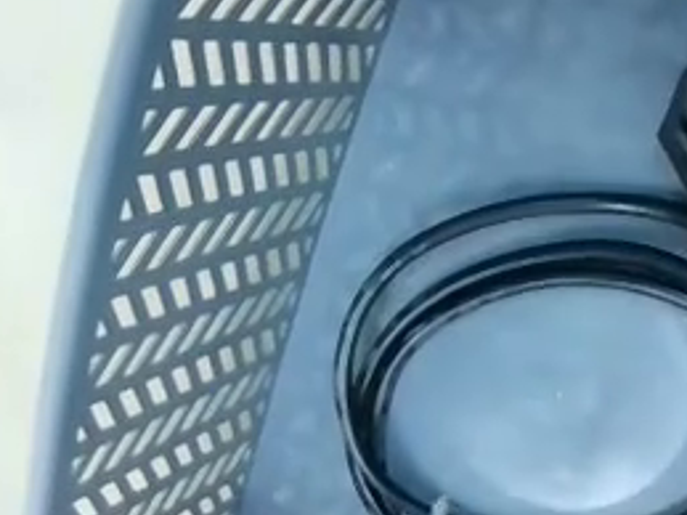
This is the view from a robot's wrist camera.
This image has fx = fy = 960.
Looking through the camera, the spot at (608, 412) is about 0.308 m away.
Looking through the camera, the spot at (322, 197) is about 0.332 m away.
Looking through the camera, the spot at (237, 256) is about 0.298 m away.
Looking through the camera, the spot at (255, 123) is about 0.276 m away.
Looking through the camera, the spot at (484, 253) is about 0.316 m away.
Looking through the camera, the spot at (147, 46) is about 0.221 m away.
